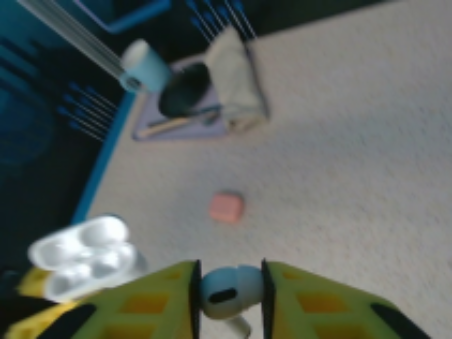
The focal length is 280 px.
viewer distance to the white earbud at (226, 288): 8.1 cm
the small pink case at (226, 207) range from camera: 43.8 cm
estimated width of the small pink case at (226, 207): 5.8 cm
